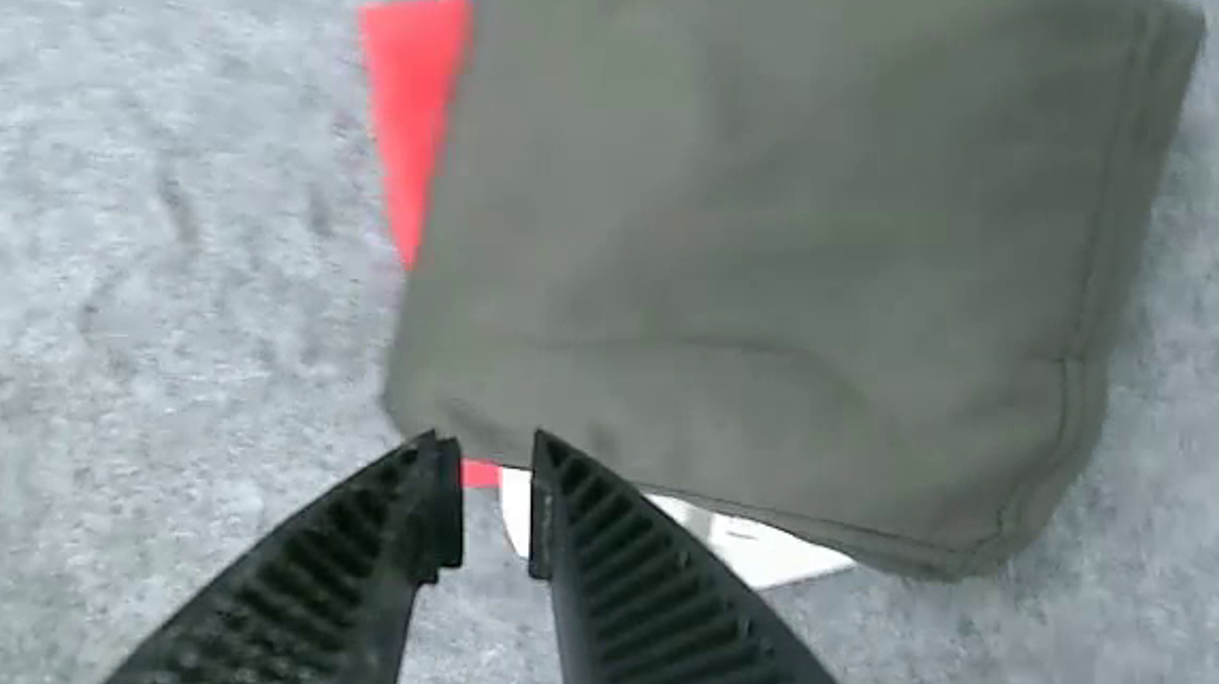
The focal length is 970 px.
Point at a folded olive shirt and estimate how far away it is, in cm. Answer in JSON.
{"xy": [772, 199], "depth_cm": 26.6}
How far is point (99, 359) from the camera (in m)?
0.308
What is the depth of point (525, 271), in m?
0.275
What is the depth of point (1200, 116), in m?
0.280
